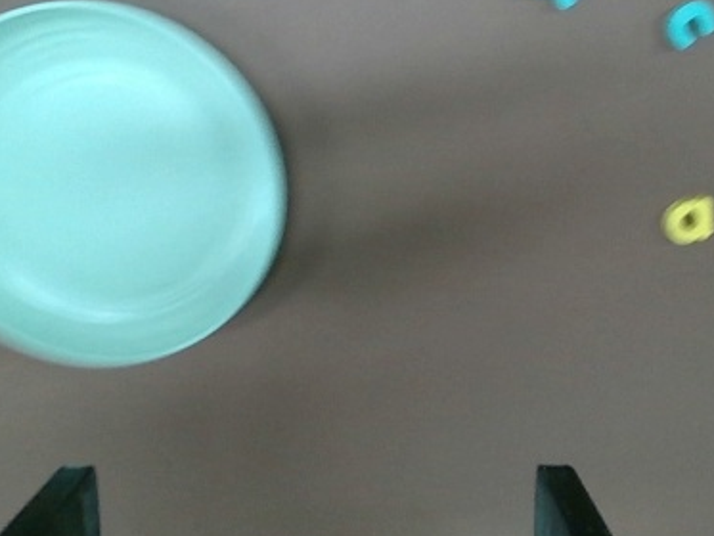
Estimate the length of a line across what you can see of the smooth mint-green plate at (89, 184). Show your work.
Physical size ≈ 19.8 cm
Edge pixels: (89, 0), (89, 364)
Apparent size = 364 − 0 = 364 px
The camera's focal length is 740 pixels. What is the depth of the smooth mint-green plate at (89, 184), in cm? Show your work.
Distance = focal length × physical size ÷ apparent size = 740 × 19.8 ÷ 364 = 40.3 cm
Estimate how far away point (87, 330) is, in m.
0.419
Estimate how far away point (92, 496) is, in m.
0.150
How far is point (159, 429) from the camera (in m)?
0.454
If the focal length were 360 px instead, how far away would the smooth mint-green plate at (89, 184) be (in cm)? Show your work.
Distance = focal length × physical size ÷ apparent size = 360 × 19.8 ÷ 364 = 19.6 cm
